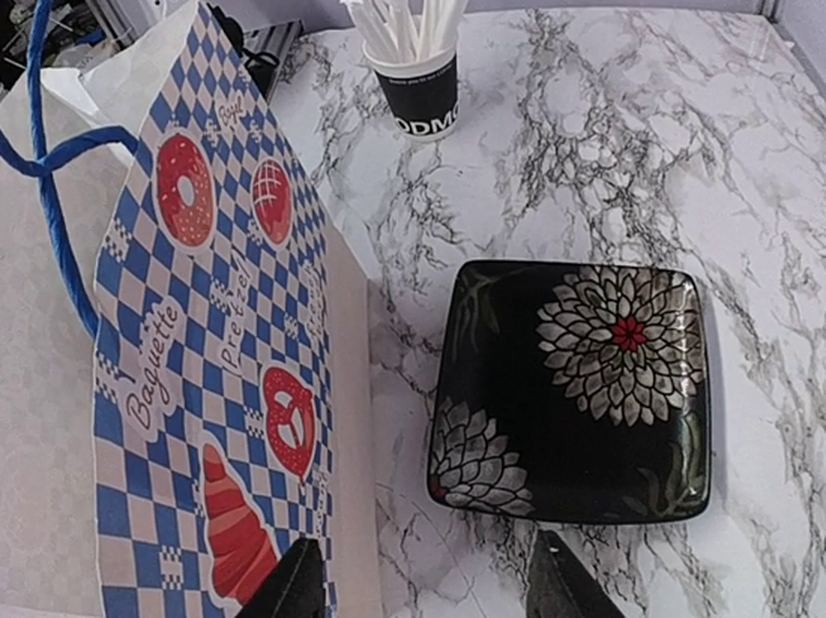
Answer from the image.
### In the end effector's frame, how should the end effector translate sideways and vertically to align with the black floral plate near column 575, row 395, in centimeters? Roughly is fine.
11 centimeters right, 13 centimeters down

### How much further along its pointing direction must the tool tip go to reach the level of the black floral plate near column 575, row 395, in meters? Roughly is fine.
0.23 meters

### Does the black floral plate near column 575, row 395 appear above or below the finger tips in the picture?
above

